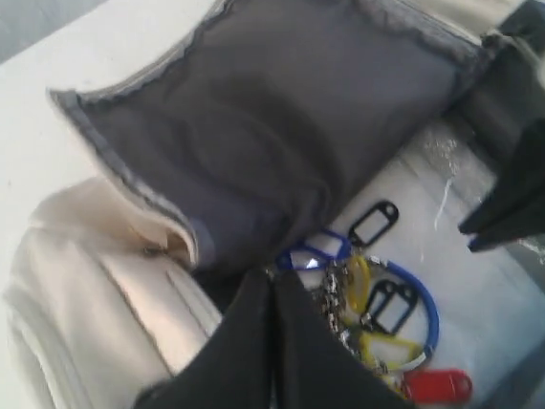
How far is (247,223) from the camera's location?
318mm

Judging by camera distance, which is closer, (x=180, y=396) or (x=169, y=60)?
(x=180, y=396)

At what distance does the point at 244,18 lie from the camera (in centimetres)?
39.9

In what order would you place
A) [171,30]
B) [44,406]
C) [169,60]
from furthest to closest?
[171,30], [169,60], [44,406]

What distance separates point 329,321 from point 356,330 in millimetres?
21

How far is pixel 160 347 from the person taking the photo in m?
0.23

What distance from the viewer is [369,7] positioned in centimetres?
37.9

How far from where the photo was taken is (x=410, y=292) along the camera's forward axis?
1.216 ft

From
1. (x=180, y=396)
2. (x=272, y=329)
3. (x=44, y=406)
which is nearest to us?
(x=180, y=396)

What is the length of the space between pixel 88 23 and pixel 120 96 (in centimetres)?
18.7

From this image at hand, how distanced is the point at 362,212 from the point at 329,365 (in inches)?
12.46

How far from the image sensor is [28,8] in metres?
0.50

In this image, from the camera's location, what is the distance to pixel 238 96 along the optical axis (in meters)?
0.37

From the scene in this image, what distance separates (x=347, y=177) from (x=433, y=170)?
0.09 metres

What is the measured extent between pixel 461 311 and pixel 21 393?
13.86 inches

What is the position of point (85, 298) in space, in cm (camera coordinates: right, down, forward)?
(-9.3, 4.6, 23.6)

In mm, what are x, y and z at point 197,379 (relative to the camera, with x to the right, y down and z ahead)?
(-11, 26, 72)

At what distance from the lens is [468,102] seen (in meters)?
0.39

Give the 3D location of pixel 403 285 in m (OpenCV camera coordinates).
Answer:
(0.101, 0.062, 0.370)

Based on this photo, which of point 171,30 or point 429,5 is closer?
point 429,5

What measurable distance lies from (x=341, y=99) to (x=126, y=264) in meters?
0.20

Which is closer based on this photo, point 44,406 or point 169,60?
point 44,406

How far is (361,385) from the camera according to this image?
71 mm
